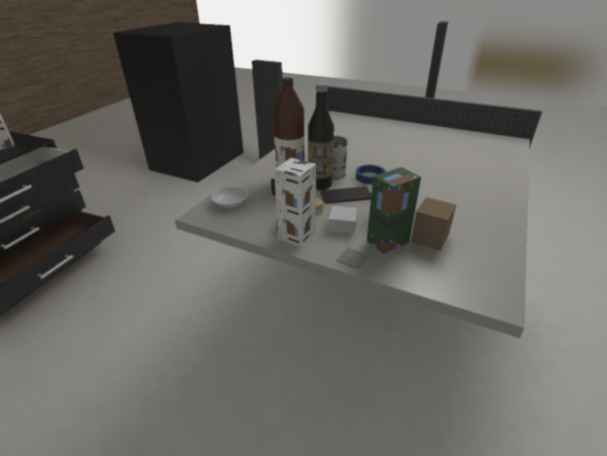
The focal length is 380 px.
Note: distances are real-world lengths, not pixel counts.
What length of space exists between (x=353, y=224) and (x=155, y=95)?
2163 millimetres

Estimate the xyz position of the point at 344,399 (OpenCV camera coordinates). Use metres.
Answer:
(0.152, 0.631, 1.404)

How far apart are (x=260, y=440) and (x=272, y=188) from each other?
0.850 metres

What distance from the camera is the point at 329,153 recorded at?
1.097 meters

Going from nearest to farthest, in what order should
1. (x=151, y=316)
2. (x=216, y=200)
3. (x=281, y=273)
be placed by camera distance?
(x=216, y=200), (x=151, y=316), (x=281, y=273)

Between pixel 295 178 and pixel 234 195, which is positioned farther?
pixel 234 195

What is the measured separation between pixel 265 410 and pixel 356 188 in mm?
861

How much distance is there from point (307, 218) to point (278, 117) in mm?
326

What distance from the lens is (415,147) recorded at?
141.6 centimetres

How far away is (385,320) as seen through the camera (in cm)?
171.3

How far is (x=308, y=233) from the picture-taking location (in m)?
0.932

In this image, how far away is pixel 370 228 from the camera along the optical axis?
907 millimetres

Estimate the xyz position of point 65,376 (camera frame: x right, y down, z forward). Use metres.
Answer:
(-0.932, 0.582, 1.494)

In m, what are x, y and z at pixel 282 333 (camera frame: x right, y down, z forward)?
(-0.093, 0.460, 1.657)

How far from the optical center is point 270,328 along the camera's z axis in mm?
1684

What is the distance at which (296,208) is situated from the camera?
86.4cm

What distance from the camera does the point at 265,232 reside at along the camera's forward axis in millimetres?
975

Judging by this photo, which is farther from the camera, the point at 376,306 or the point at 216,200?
the point at 376,306

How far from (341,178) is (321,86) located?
30.6cm

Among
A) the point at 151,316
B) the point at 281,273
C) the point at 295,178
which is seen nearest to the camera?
the point at 295,178

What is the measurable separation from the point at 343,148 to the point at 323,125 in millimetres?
133

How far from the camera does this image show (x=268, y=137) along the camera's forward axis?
2.867 m
